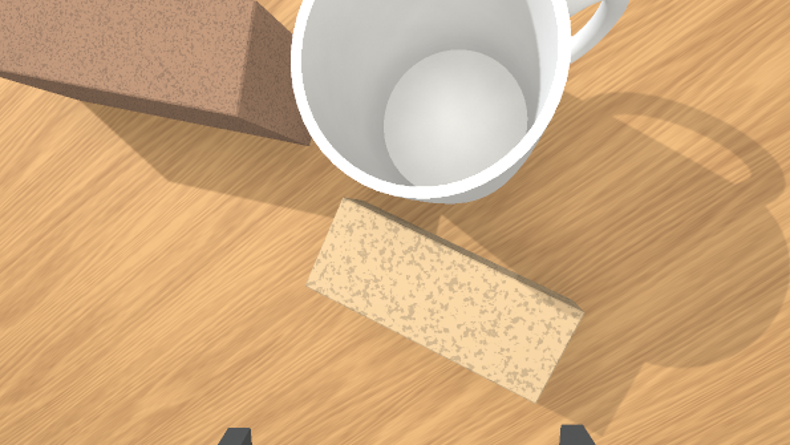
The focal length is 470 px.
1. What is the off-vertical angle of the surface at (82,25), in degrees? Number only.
90
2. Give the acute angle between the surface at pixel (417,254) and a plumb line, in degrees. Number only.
90
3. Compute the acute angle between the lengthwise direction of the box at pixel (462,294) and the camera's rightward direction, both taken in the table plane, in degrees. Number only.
25
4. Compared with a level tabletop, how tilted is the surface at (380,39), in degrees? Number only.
88
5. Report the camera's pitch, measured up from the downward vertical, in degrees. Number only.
12
